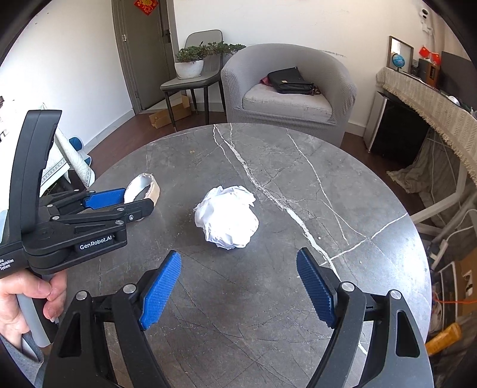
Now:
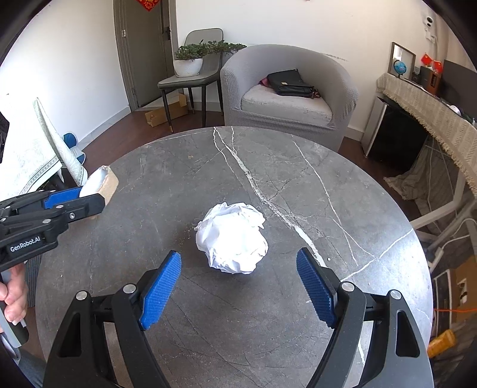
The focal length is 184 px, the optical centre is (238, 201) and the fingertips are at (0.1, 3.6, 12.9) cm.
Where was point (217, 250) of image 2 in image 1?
[212, 224]
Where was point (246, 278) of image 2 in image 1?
[240, 254]
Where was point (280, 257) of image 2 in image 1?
[272, 236]
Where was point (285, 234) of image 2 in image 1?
[277, 215]
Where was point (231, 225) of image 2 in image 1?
[224, 203]
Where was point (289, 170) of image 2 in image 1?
[282, 159]
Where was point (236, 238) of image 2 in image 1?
[229, 214]
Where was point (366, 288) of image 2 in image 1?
[357, 268]
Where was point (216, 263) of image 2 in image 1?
[211, 236]
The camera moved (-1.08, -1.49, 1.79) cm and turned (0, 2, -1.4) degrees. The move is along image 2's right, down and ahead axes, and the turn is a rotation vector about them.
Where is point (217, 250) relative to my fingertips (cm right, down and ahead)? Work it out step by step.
Match in image 1: (212, 224)
Lens distortion: small
Corrected for the turn = (212, 224) rotated by (0, -2, 1.4) degrees = (205, 223)
Parallax in y = 223 - 250 = -27 px
Pixels from centre = 223 - 201 = 22 px
Depth = (focal length * move down - pixels from centre * move ahead) / parallax = (184 * (-1.49) - 22 * 1.79) / (-27) = (-274.16 - 39.38) / (-27) = -313.54 / (-27) = 11.6 cm
Right of the camera = (x - centre x) * depth / focal length = (217 - 238) * 11.6 / 184 = -1.3 cm
Down from the camera = (y - centre y) * depth / focal length = (250 - 201) * 11.6 / 184 = 3.1 cm
Offset = (right, down, depth) - fingertips = (-1.3, 3.1, 11.6) - (0.1, 3.6, 12.9) = (-1.4, -0.5, -1.3) cm
Between the fingers? yes
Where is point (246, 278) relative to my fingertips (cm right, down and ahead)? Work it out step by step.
Match in image 1: (240, 254)
Lens distortion: too large to triangulate
Estimated depth ≈ 13.4 cm
Right of the camera ≈ 0.6 cm
Down from the camera ≈ 6.0 cm
Offset = (right, down, depth) - fingertips = (0.6, 6.0, 13.4) - (0.1, 3.6, 12.9) = (0.5, 2.4, 0.5) cm
Between the fingers? no
